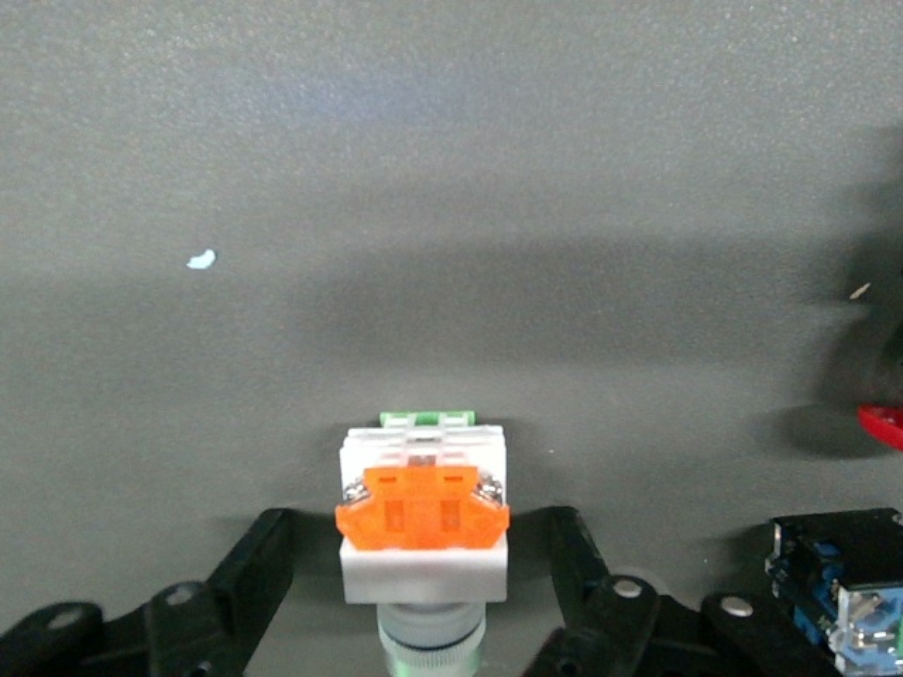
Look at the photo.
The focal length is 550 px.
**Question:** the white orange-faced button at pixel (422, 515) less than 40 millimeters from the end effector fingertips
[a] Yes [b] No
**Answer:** b

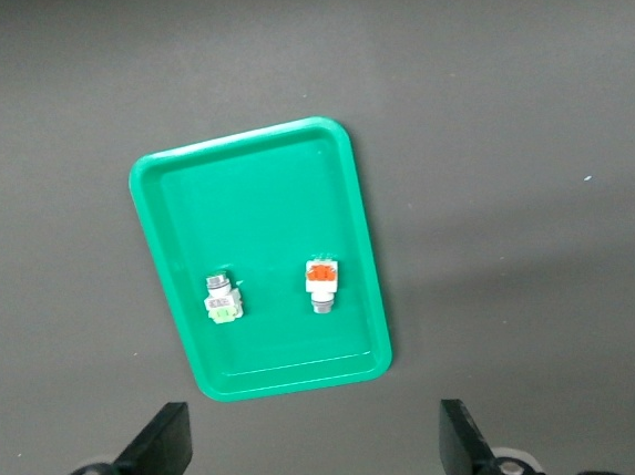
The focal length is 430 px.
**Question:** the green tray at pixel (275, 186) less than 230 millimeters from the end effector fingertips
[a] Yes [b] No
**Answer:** b

